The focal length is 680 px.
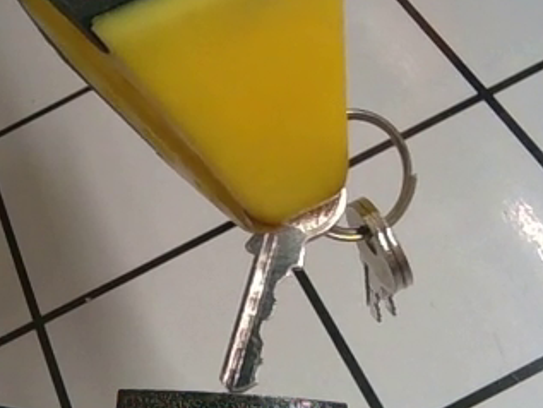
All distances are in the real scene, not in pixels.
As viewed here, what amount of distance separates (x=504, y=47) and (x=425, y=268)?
0.343 feet

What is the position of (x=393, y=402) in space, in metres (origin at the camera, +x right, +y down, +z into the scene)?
(0.040, 0.066, 0.228)

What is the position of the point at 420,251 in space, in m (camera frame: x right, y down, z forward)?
(0.054, 0.017, 0.253)

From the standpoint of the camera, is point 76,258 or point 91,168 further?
point 91,168

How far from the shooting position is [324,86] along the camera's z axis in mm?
96

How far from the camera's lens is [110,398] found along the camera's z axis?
0.790ft

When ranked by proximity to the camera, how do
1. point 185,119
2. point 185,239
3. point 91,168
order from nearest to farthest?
point 185,119, point 185,239, point 91,168

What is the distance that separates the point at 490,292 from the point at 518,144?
6.2cm

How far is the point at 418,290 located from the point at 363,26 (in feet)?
0.41

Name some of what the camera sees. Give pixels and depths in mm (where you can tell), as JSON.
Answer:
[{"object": "thin metal ring", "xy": [377, 153]}, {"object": "thin silvery metal key", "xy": [261, 312], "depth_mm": 97}]

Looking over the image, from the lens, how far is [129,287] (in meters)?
0.26

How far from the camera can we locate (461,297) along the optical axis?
0.24 metres

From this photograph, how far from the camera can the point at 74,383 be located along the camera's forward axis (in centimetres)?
24.6

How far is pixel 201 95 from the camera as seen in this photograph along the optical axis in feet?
0.30

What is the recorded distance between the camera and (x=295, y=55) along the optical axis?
94mm

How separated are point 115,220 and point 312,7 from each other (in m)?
0.20

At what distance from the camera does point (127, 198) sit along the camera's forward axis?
282 mm

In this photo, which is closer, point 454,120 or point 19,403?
point 19,403
